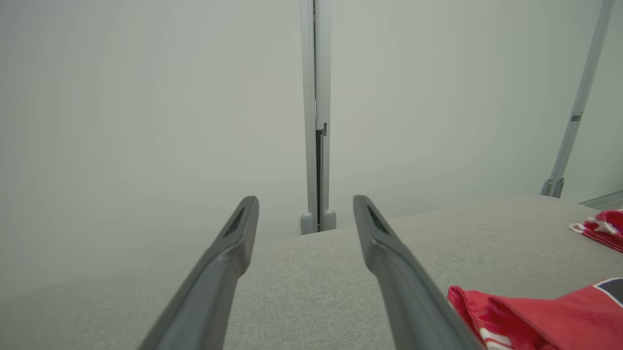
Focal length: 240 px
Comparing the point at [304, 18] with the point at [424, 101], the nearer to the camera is the point at [304, 18].
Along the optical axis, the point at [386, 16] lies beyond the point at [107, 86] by 0.100 m.
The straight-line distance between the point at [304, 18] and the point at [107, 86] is 0.467 m.
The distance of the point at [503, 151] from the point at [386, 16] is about 0.663 m.
